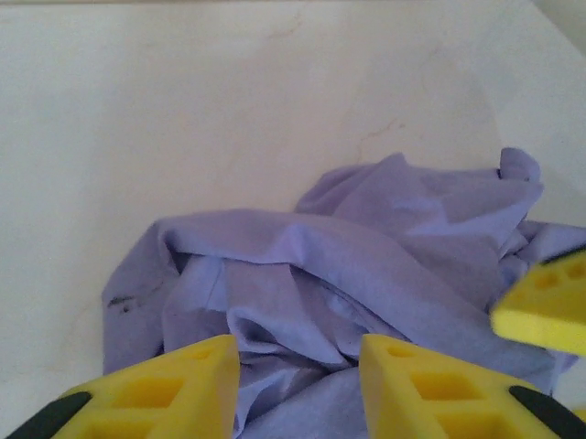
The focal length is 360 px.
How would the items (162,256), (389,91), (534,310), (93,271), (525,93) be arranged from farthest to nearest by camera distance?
(525,93), (389,91), (93,271), (162,256), (534,310)

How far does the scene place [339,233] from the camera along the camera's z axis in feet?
0.682

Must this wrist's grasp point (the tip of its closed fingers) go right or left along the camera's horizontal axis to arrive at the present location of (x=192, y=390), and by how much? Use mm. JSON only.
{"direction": "left", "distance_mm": 20}

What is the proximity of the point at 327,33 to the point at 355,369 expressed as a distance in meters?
0.399

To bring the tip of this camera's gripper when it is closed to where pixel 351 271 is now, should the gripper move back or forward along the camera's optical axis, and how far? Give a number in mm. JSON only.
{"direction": "forward", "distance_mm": 101}

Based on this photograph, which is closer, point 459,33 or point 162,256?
point 162,256

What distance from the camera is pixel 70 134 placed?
30.0cm

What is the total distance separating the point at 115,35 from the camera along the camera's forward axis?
365mm

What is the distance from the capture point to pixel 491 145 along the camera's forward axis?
0.411 metres

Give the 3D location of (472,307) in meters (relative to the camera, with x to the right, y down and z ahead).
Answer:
(0.100, 0.050, 0.200)

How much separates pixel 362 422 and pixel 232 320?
8.4 centimetres

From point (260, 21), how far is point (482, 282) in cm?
38.0

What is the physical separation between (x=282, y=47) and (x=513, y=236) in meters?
0.313

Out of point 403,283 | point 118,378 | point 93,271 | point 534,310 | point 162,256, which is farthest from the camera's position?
point 93,271

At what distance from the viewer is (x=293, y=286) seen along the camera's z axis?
7.78 inches

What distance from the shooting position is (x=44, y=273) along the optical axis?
0.245 meters

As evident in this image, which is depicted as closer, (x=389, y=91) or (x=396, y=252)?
(x=396, y=252)

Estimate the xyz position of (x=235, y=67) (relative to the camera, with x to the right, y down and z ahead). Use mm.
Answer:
(-61, -161, 381)

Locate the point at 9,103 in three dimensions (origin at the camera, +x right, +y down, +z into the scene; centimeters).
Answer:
(-24.0, -9.8, 30.2)

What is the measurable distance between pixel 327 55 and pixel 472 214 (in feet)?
0.884

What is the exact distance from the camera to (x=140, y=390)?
0.071 metres

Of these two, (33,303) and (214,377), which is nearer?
(214,377)

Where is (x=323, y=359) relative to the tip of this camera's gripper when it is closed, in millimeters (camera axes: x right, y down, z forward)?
(15, 42, 103)

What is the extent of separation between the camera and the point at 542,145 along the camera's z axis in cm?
43.2

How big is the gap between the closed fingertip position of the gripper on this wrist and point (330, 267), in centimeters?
10.8

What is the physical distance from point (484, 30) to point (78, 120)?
1.839 ft

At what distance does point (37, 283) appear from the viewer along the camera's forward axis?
9.49 inches
